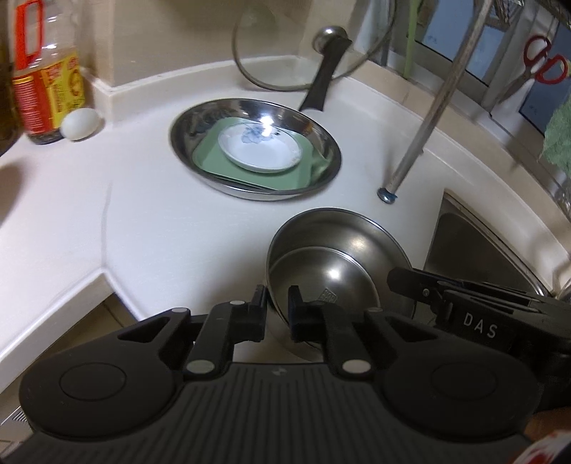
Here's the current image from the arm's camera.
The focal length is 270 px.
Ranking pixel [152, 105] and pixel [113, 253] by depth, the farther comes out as pixel [152, 105].
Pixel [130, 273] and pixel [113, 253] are 28 mm apart.
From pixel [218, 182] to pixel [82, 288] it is 162 mm.
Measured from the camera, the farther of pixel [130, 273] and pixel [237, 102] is pixel [237, 102].
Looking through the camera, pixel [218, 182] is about 251 mm away.
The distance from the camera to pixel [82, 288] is 177 mm.
